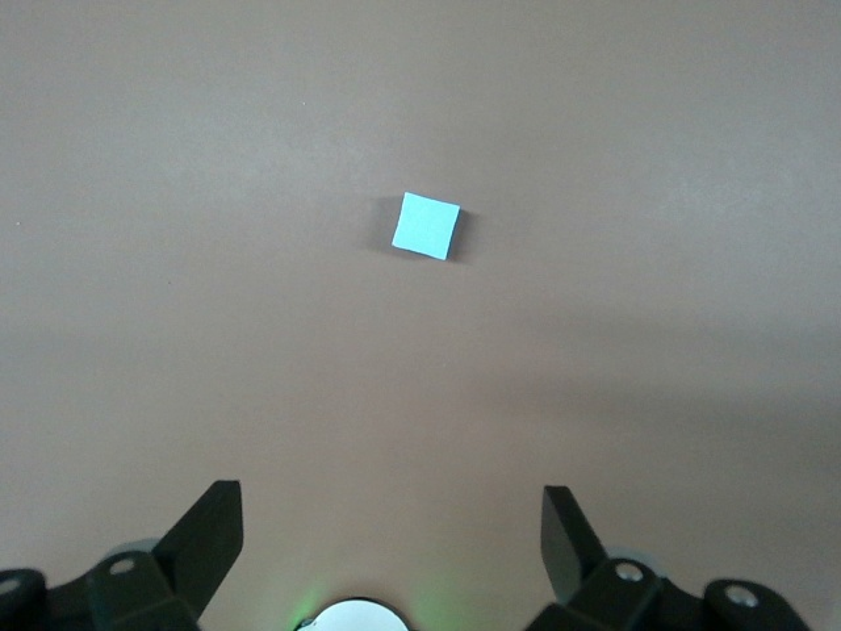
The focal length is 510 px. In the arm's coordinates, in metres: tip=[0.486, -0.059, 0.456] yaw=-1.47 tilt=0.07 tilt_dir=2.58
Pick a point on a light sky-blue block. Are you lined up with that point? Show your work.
Light sky-blue block: at (427, 220)
Spot straight below the gripper: (432, 318)
Error right in the image ≈ -0.002 m
Error up in the image ≈ 0.114 m
Image right, in the arm's axes = (cos(yaw), sin(yaw)) = (cos(-1.47), sin(-1.47)) = (0.101, -0.995)
Image up, in the arm's axes = (-sin(yaw), cos(yaw)) = (0.995, 0.101)
Move = error right × image right + error up × image up = -0.002 × (0.101, -0.995) + 0.114 × (0.995, 0.101) = (0.113, 0.014) m
New position = tip + move = (0.486, -0.059) + (0.113, 0.014) = (0.599, -0.045) m
Distance to move = √(0.113² + 0.014²) = 0.114 m
Lined up (within 0.02 m)? 0.114 ≥ 0.02, so no
